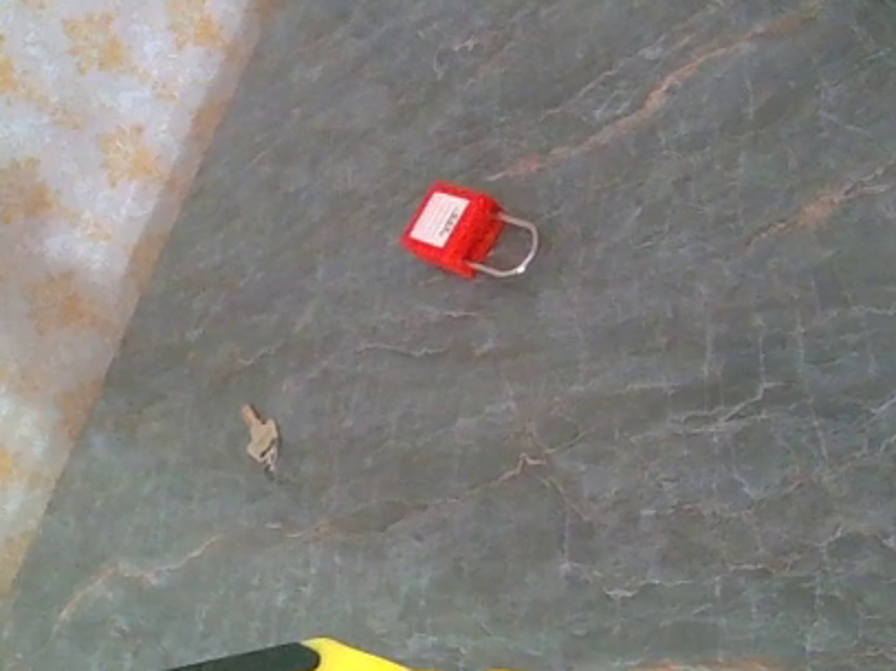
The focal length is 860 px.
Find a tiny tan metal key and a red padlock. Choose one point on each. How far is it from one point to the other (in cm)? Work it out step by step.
Tiny tan metal key: at (260, 427), depth ≈ 50.2 cm
Red padlock: at (456, 225), depth ≈ 42.3 cm
Gap in the image plane ≈ 15.5 cm
Depth gap = 50.2 − 42.3 = 7.9 cm
Distance = √(gap in the image plane² + depth gap²) = √(15.5² + 7.9²) = 17.4 cm
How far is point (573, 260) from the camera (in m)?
0.391
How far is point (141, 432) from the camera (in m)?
0.598
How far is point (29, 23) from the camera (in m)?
0.680
